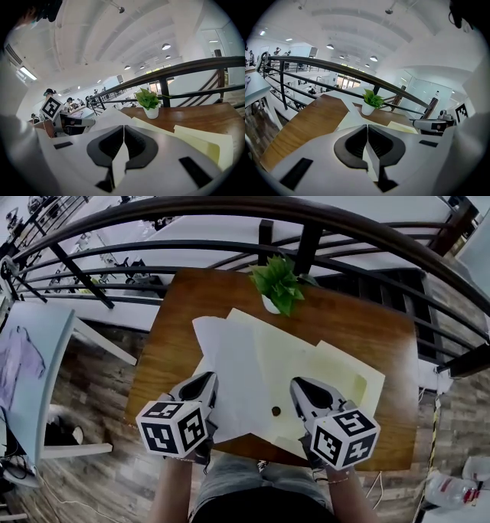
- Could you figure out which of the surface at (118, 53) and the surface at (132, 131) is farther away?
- The surface at (118, 53).
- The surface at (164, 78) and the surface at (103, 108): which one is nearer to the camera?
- The surface at (164, 78).
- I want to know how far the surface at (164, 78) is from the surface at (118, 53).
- 465.8 centimeters.
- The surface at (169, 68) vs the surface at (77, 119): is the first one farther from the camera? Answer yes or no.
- Yes.
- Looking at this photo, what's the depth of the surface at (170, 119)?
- 26.8 centimeters.
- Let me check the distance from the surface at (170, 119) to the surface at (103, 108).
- 148.9 centimeters.
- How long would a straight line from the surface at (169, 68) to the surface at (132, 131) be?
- 46.7 centimeters.
